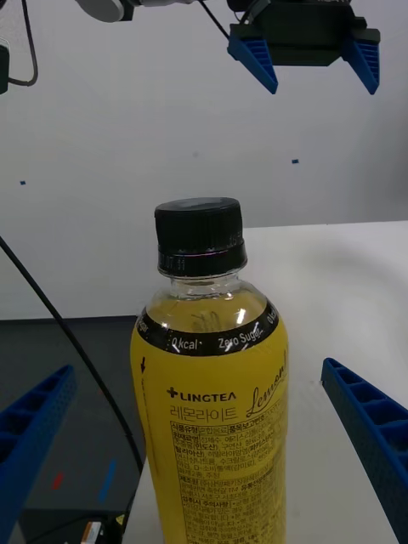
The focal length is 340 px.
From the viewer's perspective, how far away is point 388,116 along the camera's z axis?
1.506m

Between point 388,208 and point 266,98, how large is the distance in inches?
32.01

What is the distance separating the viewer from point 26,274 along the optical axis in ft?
1.054

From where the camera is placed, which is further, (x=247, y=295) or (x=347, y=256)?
(x=347, y=256)

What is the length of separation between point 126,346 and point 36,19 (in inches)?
59.88

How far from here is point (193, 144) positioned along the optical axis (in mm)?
1597

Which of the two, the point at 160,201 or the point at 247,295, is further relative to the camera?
the point at 160,201

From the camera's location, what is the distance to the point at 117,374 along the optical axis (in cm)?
152.9

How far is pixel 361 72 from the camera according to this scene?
0.362m

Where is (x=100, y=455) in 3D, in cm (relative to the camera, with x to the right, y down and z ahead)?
(-34.2, 61.7, 113.4)

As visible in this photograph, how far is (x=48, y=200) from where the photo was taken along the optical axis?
1.721 metres

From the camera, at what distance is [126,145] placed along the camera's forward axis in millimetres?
1608

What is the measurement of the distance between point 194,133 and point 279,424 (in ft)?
5.331

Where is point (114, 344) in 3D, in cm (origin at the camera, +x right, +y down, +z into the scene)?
(-45.1, 36.5, 174.9)

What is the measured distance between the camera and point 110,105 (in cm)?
153.5

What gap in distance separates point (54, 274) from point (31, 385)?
63.3 centimetres

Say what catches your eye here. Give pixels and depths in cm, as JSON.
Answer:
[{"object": "bottle", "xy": [208, 383], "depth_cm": 10.6}]

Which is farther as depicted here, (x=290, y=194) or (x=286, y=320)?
(x=290, y=194)
